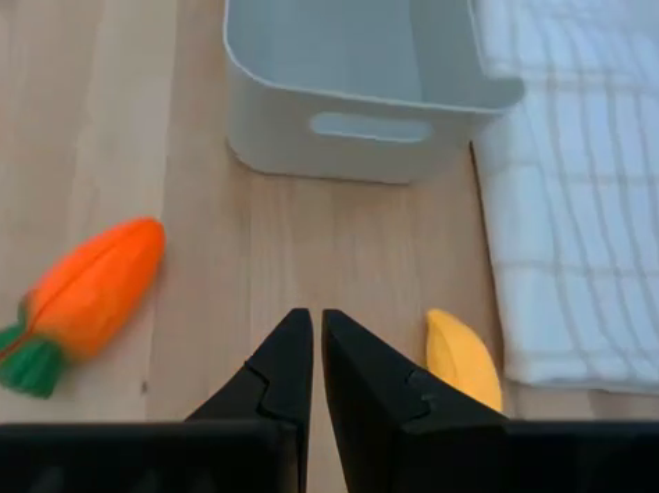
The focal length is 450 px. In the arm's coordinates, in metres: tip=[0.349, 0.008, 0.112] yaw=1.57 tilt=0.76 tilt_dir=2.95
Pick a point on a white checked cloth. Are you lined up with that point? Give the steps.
White checked cloth: at (609, 209)
Going straight down, the gripper lands at: (257, 385)
Gap right in the image ≈ 0.211 m
Gap up in the image ≈ 0.105 m
Image right, in the arm's axes = (cos(yaw), sin(yaw)) = (cos(1.57), sin(1.57)) = (0.001, 1.000)
Image up, in the arm's axes = (-sin(yaw), cos(yaw)) = (-1.000, 0.001)
Move = gap right × image right + gap up × image up = 0.211 × (0.001, 1.000) + 0.105 × (-1.000, 0.001) = (-0.105, 0.211) m
New position = tip + move = (0.349, 0.008) + (-0.105, 0.211) = (0.244, 0.219) m
Distance to move = √((-0.105)² + 0.211²) = 0.236 m
Lined up (within 0.02 m)? 0.236 ≥ 0.02, so no
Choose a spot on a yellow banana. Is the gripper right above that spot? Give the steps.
Yellow banana: at (463, 363)
Going straight down, the gripper lands at: (257, 385)
Gap right in the image ≈ 0.093 m
Gap up in the image ≈ 0.009 m
Image right, in the arm's axes = (cos(yaw), sin(yaw)) = (cos(1.57), sin(1.57)) = (0.001, 1.000)
Image up, in the arm's axes = (-sin(yaw), cos(yaw)) = (-1.000, 0.001)
Move = gap right × image right + gap up × image up = 0.093 × (0.001, 1.000) + 0.009 × (-1.000, 0.001) = (-0.009, 0.093) m
New position = tip + move = (0.349, 0.008) + (-0.009, 0.093) = (0.340, 0.101) m
Distance to move = √((-0.009)² + 0.093²) = 0.093 m
Lined up (within 0.02 m)? 0.093 ≥ 0.02, so no
